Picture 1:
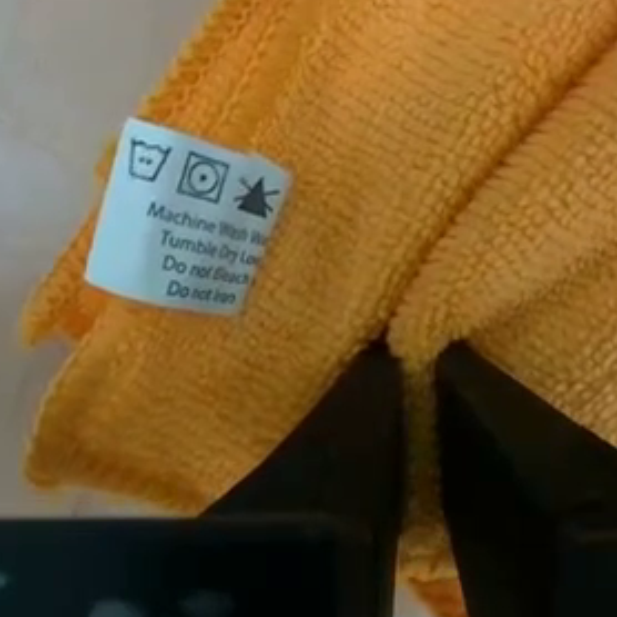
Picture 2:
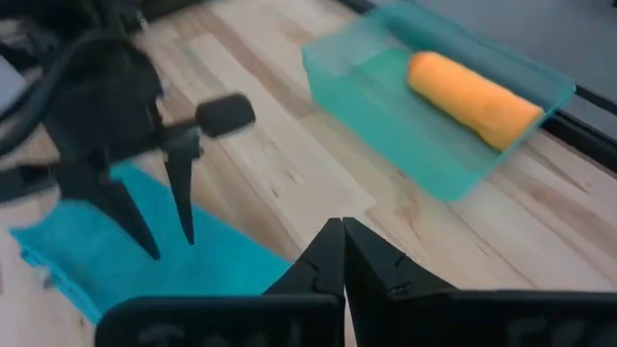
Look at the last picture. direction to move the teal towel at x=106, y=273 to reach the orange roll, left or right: right
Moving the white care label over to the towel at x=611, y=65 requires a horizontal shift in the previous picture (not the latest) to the right.
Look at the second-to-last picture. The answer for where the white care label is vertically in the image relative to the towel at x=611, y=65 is down.
